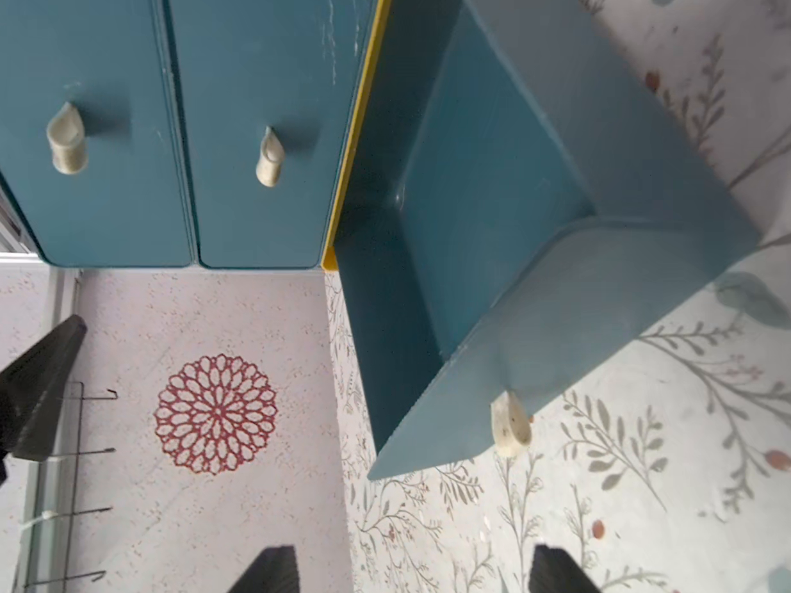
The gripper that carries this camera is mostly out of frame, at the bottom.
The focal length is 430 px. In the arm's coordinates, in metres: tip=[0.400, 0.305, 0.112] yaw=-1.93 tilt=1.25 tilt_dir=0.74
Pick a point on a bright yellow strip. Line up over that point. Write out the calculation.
Bright yellow strip: pixel (359, 115)
Where the gripper would land: (715, 511)
Gap right in the picture ~ -0.113 m
Gap up in the picture ~ 0.144 m
Picture right, in the arm's axes = (cos(yaw), sin(yaw)) = (cos(-1.93), sin(-1.93)) = (-0.352, -0.936)
Picture up, in the arm's axes = (-sin(yaw), cos(yaw)) = (0.936, -0.352)
Move = gap right * picture right + gap up * picture up = -0.113 * (-0.352, -0.936) + 0.144 * (0.936, -0.352) = (0.175, 0.055) m
New position = tip + move = (0.400, 0.305) + (0.175, 0.055) = (0.575, 0.360) m
Distance to move = sqrt(0.175**2 + 0.055**2) = 0.183 m
Already lined up (within 0.02 m)? 0.183 >= 0.02, so no
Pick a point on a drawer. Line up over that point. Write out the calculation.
Drawer: pixel (39, 32)
Where the gripper would land: (715, 511)
Gap right in the picture ~ -0.095 m
Gap up in the picture ~ 0.144 m
Picture right, in the arm's axes = (cos(yaw), sin(yaw)) = (cos(-1.93), sin(-1.93)) = (-0.352, -0.936)
Picture up, in the arm's axes = (-sin(yaw), cos(yaw)) = (0.936, -0.352)
Move = gap right * picture right + gap up * picture up = -0.095 * (-0.352, -0.936) + 0.144 * (0.936, -0.352) = (0.168, 0.038) m
New position = tip + move = (0.400, 0.305) + (0.168, 0.038) = (0.568, 0.343) m
Distance to move = sqrt(0.168**2 + 0.038**2) = 0.172 m
Already lined up (within 0.02 m)? 0.172 >= 0.02, so no
